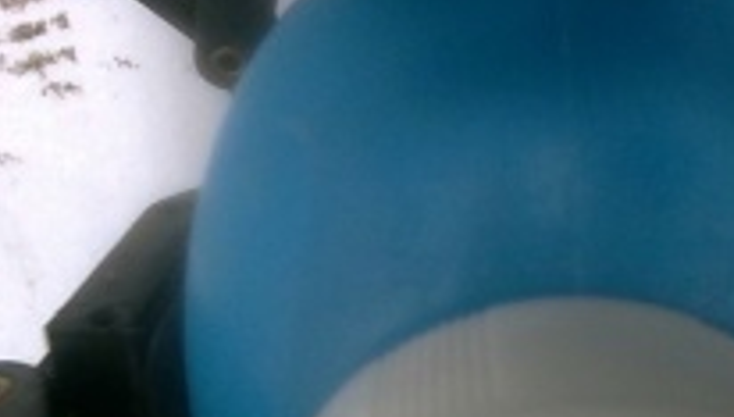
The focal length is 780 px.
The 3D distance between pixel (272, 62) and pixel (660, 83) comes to 0.04m.
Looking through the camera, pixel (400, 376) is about 0.07m away.
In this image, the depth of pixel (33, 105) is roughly 0.28m.
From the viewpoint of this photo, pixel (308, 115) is 0.08m away.
